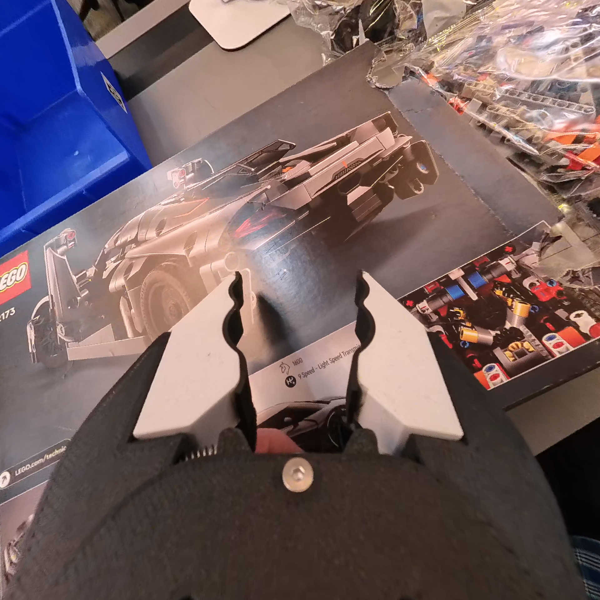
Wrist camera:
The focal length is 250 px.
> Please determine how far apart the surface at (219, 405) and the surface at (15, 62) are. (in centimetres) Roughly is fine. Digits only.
57
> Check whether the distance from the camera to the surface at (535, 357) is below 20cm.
Yes.
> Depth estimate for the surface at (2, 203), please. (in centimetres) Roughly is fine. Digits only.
31
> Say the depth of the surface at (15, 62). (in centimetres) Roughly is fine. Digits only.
34
